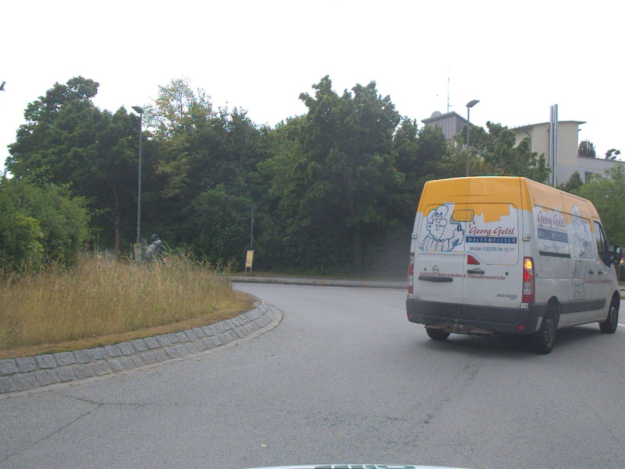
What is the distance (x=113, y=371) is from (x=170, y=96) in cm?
3198

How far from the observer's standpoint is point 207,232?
3376 centimetres

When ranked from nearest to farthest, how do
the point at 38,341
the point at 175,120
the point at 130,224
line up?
the point at 38,341, the point at 175,120, the point at 130,224

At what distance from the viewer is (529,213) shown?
8586 mm

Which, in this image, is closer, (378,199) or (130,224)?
(378,199)

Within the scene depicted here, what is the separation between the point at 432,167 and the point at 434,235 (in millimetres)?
23283

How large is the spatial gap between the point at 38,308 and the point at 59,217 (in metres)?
4.95

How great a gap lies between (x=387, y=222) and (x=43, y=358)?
26.1m

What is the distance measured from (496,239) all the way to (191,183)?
3094 centimetres

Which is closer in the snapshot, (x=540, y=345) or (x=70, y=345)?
(x=70, y=345)

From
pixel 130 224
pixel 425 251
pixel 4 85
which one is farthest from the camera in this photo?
pixel 130 224

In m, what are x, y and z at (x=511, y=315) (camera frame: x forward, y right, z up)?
(8.44, 2.69, -1.04)

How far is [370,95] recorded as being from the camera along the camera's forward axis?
2964 cm

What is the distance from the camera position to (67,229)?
13067mm

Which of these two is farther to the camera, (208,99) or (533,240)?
(208,99)

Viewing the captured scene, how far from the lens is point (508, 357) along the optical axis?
872cm

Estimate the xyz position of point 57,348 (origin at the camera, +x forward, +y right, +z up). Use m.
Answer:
(6.80, -2.71, -1.15)

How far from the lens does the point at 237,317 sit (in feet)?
33.3

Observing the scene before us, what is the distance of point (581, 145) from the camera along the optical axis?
5436cm

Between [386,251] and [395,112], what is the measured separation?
6.76 m

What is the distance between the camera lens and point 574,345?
33.1 ft

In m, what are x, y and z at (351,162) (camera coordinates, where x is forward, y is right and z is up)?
(30.94, 1.91, 3.37)

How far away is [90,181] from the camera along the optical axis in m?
33.5
